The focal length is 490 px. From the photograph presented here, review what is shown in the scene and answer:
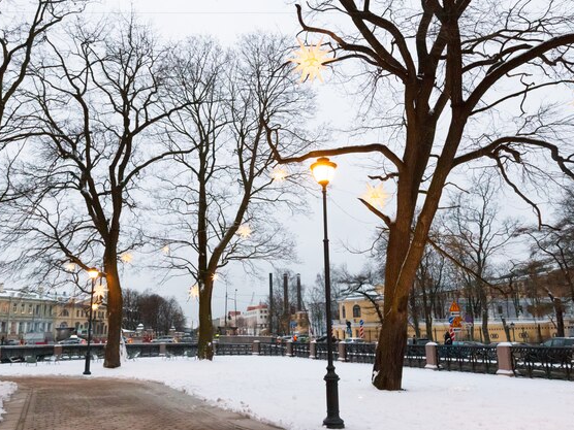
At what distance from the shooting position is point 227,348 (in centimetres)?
4140

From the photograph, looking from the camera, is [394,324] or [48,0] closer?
[394,324]

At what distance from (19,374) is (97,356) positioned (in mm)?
10107

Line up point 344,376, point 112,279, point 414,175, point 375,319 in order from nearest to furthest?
point 414,175 → point 344,376 → point 112,279 → point 375,319

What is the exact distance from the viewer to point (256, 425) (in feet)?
29.4

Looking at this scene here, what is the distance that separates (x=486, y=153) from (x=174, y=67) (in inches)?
702

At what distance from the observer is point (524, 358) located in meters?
18.2

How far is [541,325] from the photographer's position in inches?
2071

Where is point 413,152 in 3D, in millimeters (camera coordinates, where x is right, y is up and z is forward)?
(3423, 1706, 13279)

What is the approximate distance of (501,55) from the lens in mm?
11942

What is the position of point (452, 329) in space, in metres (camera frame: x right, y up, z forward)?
(8.40, -5.82, 24.92)

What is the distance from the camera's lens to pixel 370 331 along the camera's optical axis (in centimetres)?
6902

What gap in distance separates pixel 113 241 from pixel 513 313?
212 feet

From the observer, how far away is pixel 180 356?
37053 mm

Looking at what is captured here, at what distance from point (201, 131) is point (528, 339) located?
137 ft

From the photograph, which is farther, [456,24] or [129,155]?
[129,155]

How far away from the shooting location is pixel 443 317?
65838 mm

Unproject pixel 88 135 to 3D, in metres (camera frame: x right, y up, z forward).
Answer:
(-9.94, 3.98, 24.17)

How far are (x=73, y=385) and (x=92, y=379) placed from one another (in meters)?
2.48

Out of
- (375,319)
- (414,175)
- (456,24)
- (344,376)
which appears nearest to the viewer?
(456,24)

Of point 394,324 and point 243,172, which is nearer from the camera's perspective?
point 394,324

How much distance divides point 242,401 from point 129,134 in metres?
17.5

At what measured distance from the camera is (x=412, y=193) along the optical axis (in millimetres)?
13349
